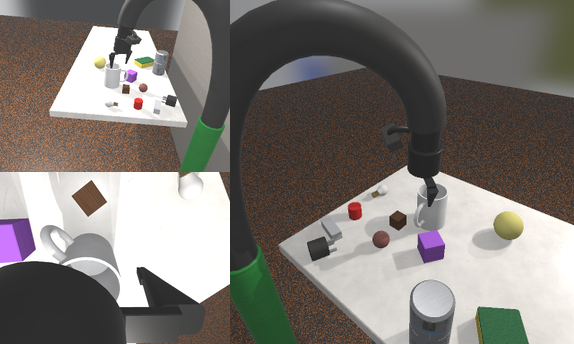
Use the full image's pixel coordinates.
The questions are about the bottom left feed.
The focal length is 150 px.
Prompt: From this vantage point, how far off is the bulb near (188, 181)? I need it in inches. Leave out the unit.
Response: 7.6

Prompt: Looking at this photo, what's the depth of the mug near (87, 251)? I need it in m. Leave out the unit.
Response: 0.155

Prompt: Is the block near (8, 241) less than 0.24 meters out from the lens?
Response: Yes

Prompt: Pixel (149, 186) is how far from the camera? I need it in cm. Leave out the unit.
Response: 21.4

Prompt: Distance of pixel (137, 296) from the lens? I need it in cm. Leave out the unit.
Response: 28.6

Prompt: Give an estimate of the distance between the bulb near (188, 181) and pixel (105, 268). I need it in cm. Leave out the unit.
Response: 17.2

